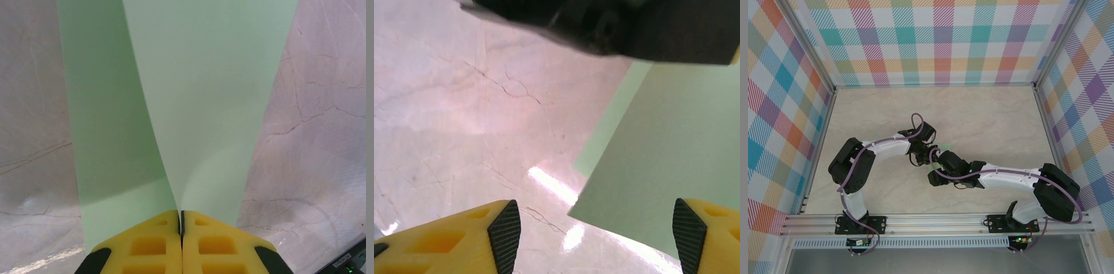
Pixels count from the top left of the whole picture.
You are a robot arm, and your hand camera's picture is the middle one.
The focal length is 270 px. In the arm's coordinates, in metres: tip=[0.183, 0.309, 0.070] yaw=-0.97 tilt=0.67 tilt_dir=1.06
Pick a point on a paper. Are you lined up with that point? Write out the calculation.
Paper: at (699, 151)
Spot straight below the gripper: (633, 187)
Offset right in the picture: about 0.035 m
Offset up in the picture: about 0.020 m
Picture right, in the arm's axes = (cos(yaw), sin(yaw)) = (cos(-0.97), sin(-0.97)) = (0.565, -0.825)
Picture up, in the arm's axes = (-sin(yaw), cos(yaw)) = (0.825, 0.565)
Move = offset right * picture right + offset up * picture up = 0.035 * (0.565, -0.825) + 0.020 * (0.825, 0.565) = (0.036, -0.018) m
Target = tip + move = (0.183, 0.309) + (0.036, -0.018) = (0.219, 0.291) m
Distance to move = sqrt(0.036^2 + (-0.018)^2) = 0.040 m
Lined up (within 0.02 m)? 0.040 >= 0.02, so no
